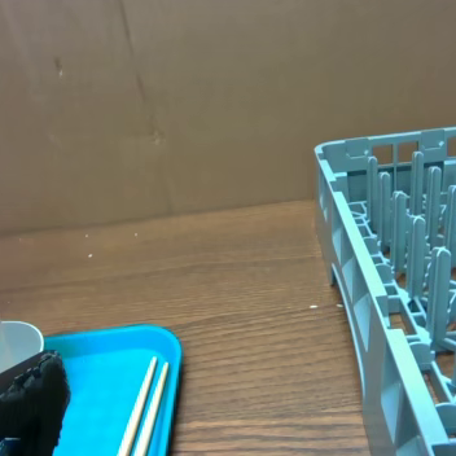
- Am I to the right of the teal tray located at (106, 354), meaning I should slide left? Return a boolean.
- true
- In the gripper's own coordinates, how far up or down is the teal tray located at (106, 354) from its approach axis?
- down: 19.4 cm
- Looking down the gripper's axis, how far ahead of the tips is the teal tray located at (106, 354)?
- about 22.0 cm
